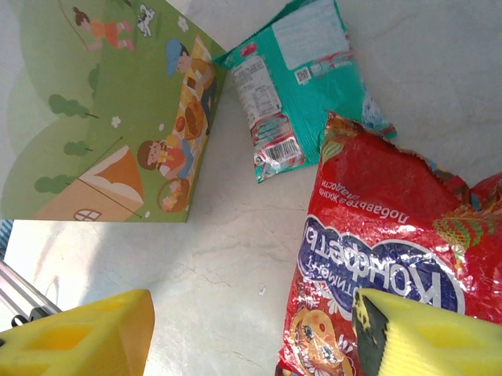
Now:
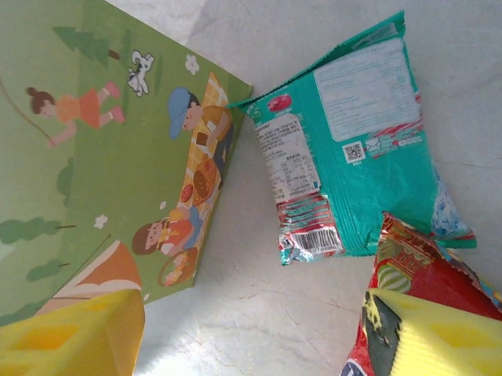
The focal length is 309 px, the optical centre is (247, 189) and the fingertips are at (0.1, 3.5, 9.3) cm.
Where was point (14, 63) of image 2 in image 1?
out of view
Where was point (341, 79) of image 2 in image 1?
[291, 27]
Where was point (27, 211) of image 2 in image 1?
[68, 92]
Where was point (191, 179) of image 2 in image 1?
[183, 113]
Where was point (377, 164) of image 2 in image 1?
[320, 81]
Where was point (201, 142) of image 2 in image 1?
[191, 86]
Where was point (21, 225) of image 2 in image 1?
[64, 102]
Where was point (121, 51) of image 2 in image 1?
[132, 1]
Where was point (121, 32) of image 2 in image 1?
out of view
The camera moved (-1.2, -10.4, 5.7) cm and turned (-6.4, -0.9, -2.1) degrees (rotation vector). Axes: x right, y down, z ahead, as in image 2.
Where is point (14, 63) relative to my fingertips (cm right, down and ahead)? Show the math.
In image 1: out of view, so can't triangulate
Estimated depth ≈ 12.8 cm
Right of the camera ≈ -9.8 cm
Down from the camera ≈ -5.3 cm
From the fingertips = (right, down, depth) - fingertips = (-9.8, -5.3, 12.8) - (0.1, 3.5, 9.3) = (-9.9, -8.8, 3.5) cm
Between the fingers? no
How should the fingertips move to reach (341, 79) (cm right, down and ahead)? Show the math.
In image 1: (291, 27)
Lens distortion: small
With the camera's turn undone = (291, 27) rotated by (6.4, 0.9, 2.1) degrees = (306, -18)
Shift in y = -18 - 79 = -97 px
Pixels from centre = -18 - 189 = -207 px
Depth = (focal length * move down - pixels from centre * move ahead) / shift = (309 * (-10.4) - (-207) * 5.7) / (-97) = (-3213.6 - (-1179.9)) / (-97) = -2033.7 / (-97) = 21.0 cm
Right of the camera = (x - centre x) * depth / focal length = (341 - 247) * 21.0 / 309 = 6.4 cm
Down from the camera = (y - centre y) * depth / focal length = (79 - 189) * 21.0 / 309 = -7.5 cm
From the fingertips = (right, down, depth) - fingertips = (6.4, -7.5, 21.0) - (0.1, 3.5, 9.3) = (6.3, -11.0, 11.7) cm
Between the fingers? no
